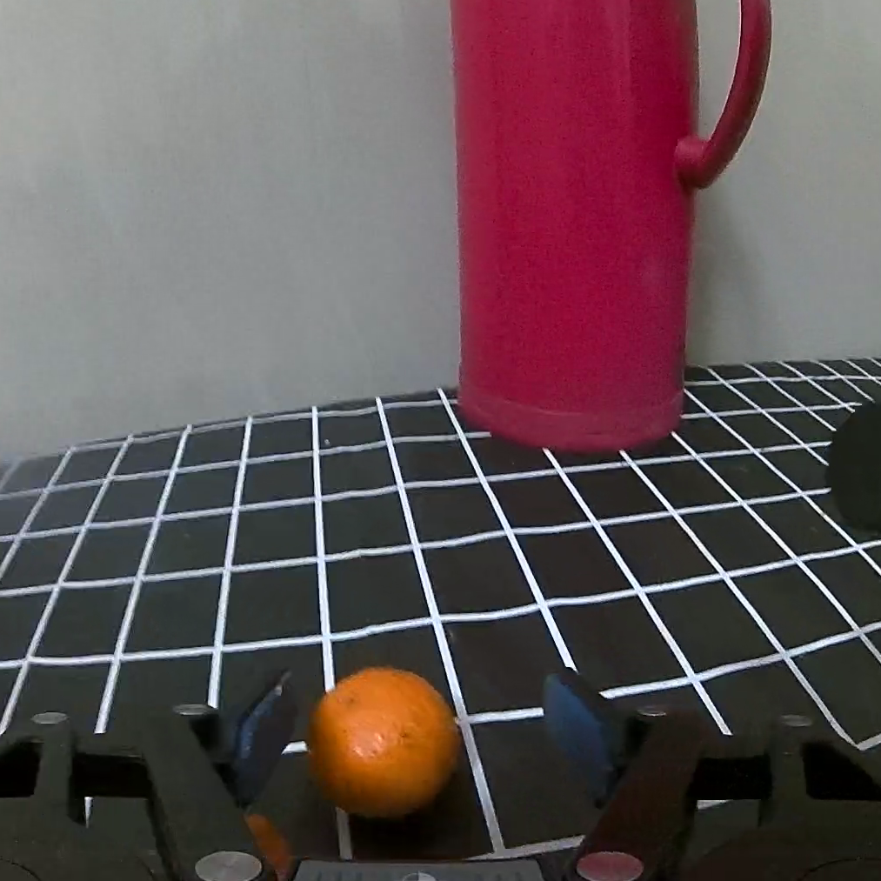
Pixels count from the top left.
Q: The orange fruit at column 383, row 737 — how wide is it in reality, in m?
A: Around 0.037 m across.
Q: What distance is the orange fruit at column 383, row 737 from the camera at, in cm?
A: The orange fruit at column 383, row 737 sits about 14.2 cm away.
